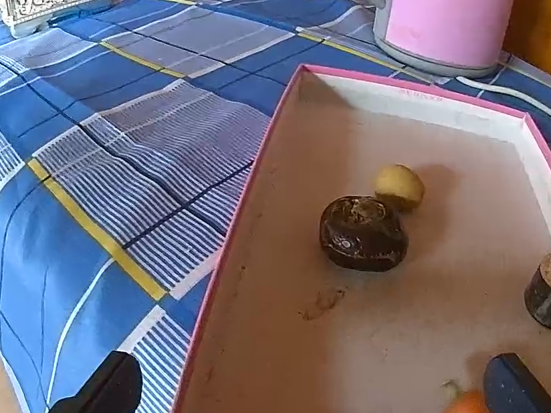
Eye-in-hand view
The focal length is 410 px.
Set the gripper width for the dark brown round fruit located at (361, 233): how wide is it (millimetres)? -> 42 millimetres
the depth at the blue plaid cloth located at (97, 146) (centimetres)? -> 25.8 centimetres
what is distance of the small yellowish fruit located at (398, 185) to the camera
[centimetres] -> 22.4 centimetres
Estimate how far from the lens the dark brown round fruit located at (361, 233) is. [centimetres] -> 18.8 centimetres
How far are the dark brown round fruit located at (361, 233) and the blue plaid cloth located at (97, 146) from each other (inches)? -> 7.7 inches
